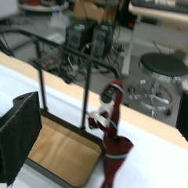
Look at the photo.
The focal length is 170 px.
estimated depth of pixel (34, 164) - 27 centimetres
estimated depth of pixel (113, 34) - 181 centimetres
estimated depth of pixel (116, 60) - 188 centimetres
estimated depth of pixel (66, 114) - 39 centimetres
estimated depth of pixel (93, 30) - 167 centimetres
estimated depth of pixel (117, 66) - 180 centimetres
